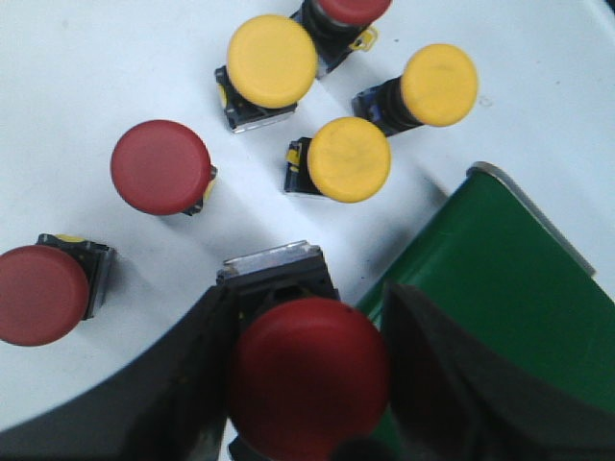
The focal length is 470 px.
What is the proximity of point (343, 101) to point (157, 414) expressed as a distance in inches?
9.50

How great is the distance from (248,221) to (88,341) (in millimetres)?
105

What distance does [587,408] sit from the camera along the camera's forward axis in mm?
67

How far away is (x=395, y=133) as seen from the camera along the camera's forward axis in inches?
10.68

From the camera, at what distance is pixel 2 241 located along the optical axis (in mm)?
243

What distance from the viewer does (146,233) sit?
0.259 meters

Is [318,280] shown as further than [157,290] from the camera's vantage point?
No

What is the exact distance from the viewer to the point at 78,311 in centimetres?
18.3

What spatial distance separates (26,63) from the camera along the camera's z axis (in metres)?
0.246

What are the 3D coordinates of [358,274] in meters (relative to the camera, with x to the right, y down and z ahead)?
(0.031, 0.040, 0.287)

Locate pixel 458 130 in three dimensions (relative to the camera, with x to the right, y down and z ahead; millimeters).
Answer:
(96, -50, 302)

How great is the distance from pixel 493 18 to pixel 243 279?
25.8cm

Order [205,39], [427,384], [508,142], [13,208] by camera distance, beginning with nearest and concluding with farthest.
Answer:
[427,384], [13,208], [205,39], [508,142]

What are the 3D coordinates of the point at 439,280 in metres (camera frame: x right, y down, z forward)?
(0.061, 0.034, 0.221)

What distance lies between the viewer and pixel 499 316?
228 mm

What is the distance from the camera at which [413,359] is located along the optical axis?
0.099 metres

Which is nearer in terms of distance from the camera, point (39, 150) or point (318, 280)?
point (318, 280)

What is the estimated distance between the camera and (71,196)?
0.251m

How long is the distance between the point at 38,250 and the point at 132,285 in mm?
81

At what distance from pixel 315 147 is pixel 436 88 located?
0.065 metres

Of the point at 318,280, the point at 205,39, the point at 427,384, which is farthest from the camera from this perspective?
the point at 205,39

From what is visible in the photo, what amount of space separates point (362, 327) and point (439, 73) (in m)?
0.153
